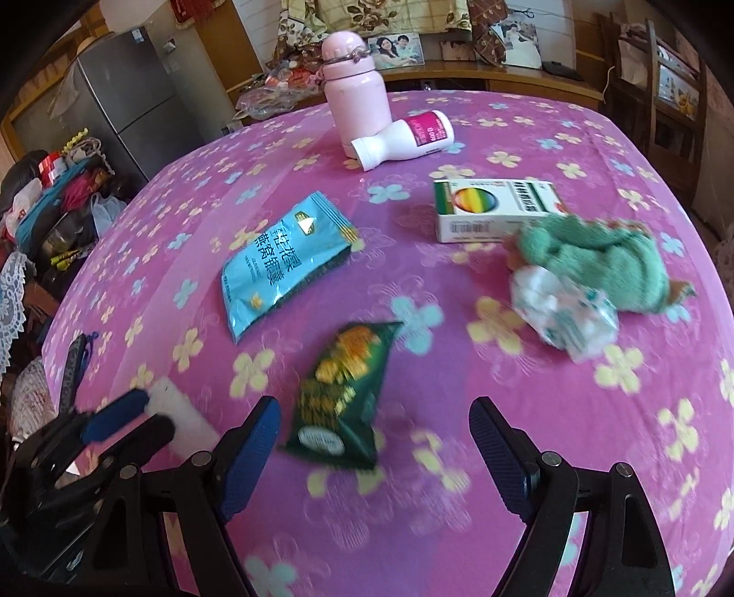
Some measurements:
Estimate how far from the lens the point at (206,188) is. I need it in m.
0.406 m
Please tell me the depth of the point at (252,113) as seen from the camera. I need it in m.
0.980 m
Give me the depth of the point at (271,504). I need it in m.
0.131 m
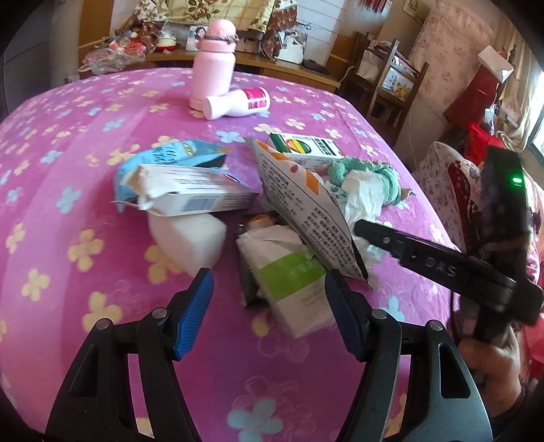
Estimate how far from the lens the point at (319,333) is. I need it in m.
0.143 m
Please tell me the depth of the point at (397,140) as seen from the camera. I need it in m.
1.358 m
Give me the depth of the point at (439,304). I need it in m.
0.184 m
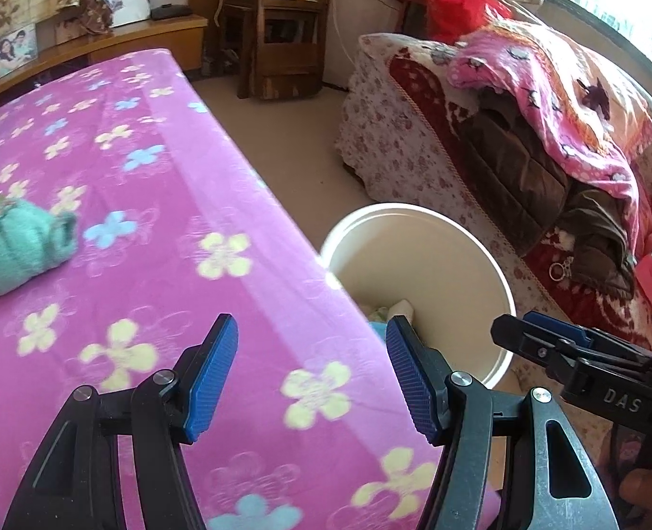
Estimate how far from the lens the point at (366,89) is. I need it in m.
0.718 m
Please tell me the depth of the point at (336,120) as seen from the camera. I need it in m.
1.207 m
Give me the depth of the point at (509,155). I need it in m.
0.442 m
